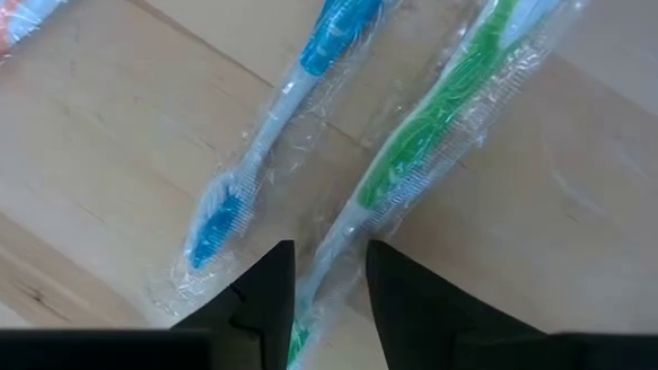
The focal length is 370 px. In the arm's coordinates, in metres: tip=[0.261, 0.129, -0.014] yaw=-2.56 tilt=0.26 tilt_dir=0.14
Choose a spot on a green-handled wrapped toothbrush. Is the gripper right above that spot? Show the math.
Green-handled wrapped toothbrush: at (421, 147)
Going straight down, the gripper lands at: (332, 255)
Gap right in the image ~ 0.022 m
Gap up in the image ~ 0.033 m
Image right, in the arm's axes = (cos(yaw), sin(yaw)) = (cos(-2.56), sin(-2.56)) = (-0.836, -0.549)
Image up, in the arm's axes = (-sin(yaw), cos(yaw)) = (0.549, -0.836)
Move = gap right * image right + gap up * image up = 0.022 * (-0.836, -0.549) + 0.033 * (0.549, -0.836) = (0.000, -0.040) m
Goal = tip + move = (0.261, 0.129) + (0.000, -0.040) = (0.261, 0.089) m
Distance to move = sqrt(0.000**2 + (-0.040)**2) = 0.040 m
Lined up (within 0.02 m)? 0.040 >= 0.02, so no
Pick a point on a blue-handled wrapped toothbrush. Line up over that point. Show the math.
Blue-handled wrapped toothbrush: at (274, 124)
Going straight down, the gripper lands at: (332, 255)
Gap right in the image ~ -0.017 m
Gap up in the image ~ 0.038 m
Image right, in the arm's axes = (cos(yaw), sin(yaw)) = (cos(-2.56), sin(-2.56)) = (-0.836, -0.549)
Image up, in the arm's axes = (-sin(yaw), cos(yaw)) = (0.549, -0.836)
Move = gap right * image right + gap up * image up = -0.017 * (-0.836, -0.549) + 0.038 * (0.549, -0.836) = (0.035, -0.022) m
Goal = tip + move = (0.261, 0.129) + (0.035, -0.022) = (0.296, 0.107) m
Distance to move = sqrt(0.035**2 + (-0.022)**2) = 0.041 m
Lined up to begin with (within 0.02 m)? 0.041 >= 0.02, so no
